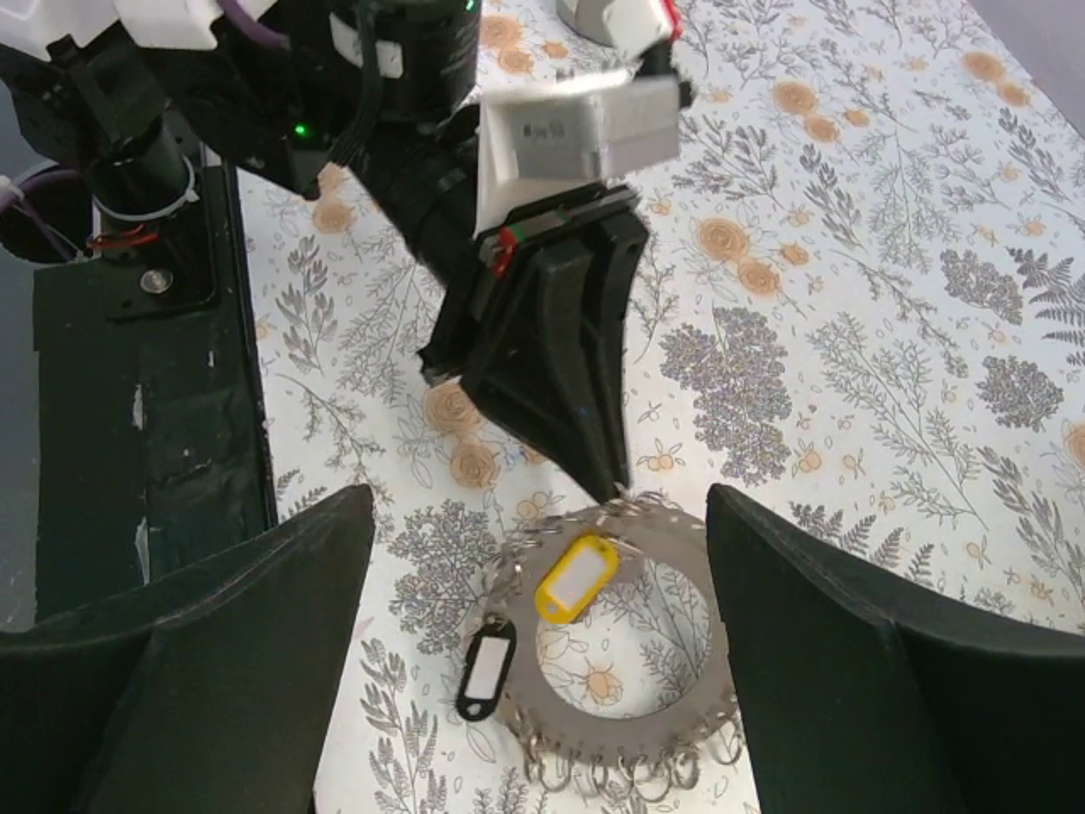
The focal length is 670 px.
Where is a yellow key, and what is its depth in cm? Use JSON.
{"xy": [589, 563], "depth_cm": 34.6}
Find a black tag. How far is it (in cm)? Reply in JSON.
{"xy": [487, 662], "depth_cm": 32.4}
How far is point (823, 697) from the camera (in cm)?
8.6
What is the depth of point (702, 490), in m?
0.41
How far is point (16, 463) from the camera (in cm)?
38.0
